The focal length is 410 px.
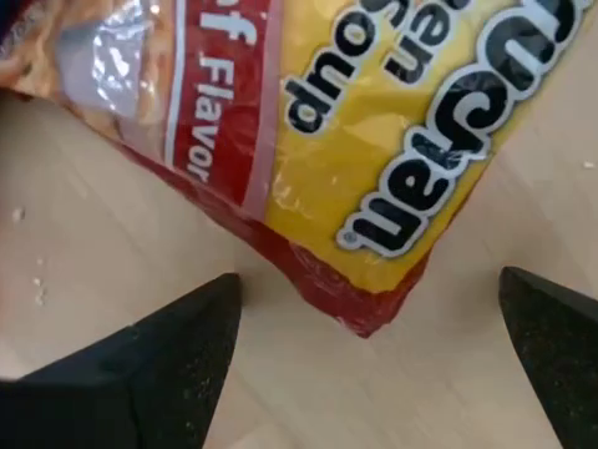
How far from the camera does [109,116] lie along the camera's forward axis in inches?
3.29

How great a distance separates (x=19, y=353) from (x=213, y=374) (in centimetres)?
7.3

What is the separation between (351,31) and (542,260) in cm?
8.7

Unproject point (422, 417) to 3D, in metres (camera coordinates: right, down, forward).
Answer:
(0.038, 0.058, 0.119)

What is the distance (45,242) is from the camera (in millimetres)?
120

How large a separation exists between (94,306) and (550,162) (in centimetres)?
13.7

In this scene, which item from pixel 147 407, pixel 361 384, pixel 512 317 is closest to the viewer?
pixel 147 407

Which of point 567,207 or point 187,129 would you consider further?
point 567,207

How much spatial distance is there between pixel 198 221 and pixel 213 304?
1.43 inches

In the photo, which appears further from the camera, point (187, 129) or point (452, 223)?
point (452, 223)

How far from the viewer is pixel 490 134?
0.072 meters

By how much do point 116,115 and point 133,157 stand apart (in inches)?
1.08

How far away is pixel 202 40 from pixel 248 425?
4.16 inches

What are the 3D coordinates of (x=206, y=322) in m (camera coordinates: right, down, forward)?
(-0.019, 0.020, 0.083)

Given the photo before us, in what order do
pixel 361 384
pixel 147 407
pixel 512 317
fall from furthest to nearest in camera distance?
pixel 361 384 > pixel 512 317 > pixel 147 407

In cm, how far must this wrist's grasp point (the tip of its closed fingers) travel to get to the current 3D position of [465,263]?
3.0

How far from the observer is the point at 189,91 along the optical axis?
7.7cm

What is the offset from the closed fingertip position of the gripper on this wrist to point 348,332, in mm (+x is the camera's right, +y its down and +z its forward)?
(-5, 13, 10)

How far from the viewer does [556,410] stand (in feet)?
0.265

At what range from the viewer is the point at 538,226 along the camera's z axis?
110 millimetres

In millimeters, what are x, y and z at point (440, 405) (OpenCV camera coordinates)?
(43, 55, 118)

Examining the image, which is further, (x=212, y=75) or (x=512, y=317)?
(x=512, y=317)

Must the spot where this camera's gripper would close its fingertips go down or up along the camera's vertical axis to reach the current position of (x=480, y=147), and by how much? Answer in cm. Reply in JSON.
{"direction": "up", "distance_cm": 3.3}

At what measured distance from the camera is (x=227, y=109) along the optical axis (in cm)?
7.6

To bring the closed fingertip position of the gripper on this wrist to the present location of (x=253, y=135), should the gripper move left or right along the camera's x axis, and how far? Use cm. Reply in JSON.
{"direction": "left", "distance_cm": 2.8}

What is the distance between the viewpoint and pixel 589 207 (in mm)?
109

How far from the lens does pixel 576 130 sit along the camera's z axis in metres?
0.107
